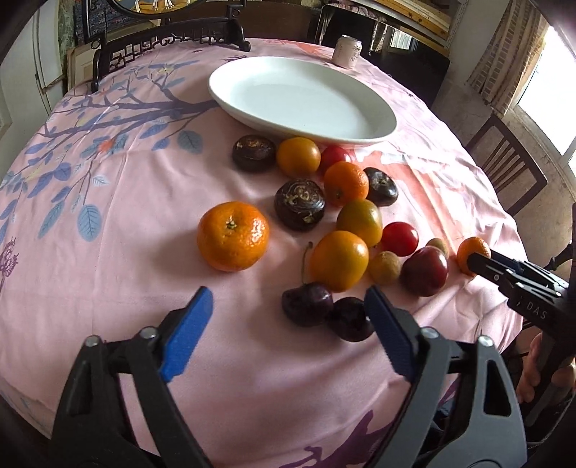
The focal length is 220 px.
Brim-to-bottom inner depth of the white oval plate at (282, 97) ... 29 millimeters
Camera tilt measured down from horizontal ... 57°
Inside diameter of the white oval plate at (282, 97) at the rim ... 244 millimeters
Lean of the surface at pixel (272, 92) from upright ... 88°
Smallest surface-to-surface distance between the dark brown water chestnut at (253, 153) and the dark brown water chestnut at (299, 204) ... 31 millimeters
